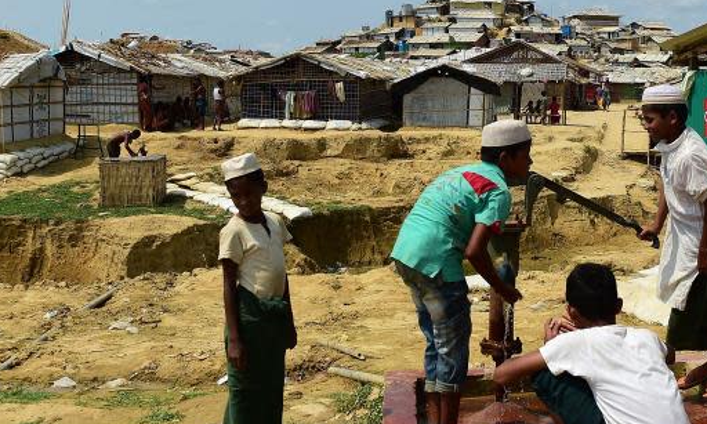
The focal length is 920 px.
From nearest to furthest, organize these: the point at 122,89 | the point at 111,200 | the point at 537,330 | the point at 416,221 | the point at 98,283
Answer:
the point at 416,221 < the point at 537,330 < the point at 98,283 < the point at 111,200 < the point at 122,89

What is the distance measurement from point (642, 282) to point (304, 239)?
298 inches

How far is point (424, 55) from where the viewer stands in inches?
2224

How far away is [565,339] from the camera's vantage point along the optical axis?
11.1 feet

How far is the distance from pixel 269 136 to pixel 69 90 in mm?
7003

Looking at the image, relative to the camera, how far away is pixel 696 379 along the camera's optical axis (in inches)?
195

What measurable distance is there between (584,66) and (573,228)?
2810 centimetres

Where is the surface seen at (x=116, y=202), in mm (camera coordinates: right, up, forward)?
(-3919, 155, 16270)

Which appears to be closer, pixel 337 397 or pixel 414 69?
pixel 337 397

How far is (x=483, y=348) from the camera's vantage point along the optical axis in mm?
5332

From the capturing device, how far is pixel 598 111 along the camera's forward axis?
40446 mm

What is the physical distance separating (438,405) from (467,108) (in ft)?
83.4

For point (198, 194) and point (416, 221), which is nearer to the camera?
point (416, 221)

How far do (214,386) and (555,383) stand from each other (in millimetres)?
4702

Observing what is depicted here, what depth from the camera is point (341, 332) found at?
29.5 ft

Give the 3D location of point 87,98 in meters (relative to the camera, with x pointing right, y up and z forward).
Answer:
(-7.90, 3.40, 29.41)

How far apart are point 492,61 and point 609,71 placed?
11.2m

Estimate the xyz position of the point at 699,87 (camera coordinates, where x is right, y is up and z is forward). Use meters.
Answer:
(3.28, 1.19, 8.46)

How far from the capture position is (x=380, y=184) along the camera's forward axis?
2049 centimetres

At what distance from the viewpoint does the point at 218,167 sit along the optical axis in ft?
66.9

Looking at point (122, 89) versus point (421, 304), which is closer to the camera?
point (421, 304)

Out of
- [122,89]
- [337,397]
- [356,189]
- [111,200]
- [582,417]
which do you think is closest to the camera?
[582,417]

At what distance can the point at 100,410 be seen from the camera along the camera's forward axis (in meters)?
6.87
